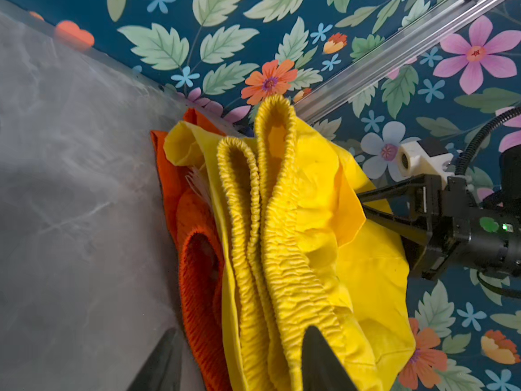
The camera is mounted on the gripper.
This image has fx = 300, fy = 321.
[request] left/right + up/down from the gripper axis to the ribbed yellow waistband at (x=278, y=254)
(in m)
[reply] In the gripper frame, pointing the fingers straight at the ribbed yellow waistband at (x=278, y=254) calls for a shift of 0.022 m to the right and 0.032 m down.
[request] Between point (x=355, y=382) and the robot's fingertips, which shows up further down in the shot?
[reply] Point (x=355, y=382) is further down in the shot.
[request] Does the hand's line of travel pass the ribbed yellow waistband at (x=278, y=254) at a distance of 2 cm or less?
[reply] no
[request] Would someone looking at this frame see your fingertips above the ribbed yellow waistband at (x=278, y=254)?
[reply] No.
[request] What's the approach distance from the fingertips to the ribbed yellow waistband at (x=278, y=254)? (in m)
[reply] The fingertips would draw even with the ribbed yellow waistband at (x=278, y=254) after a forward move of 0.076 m.
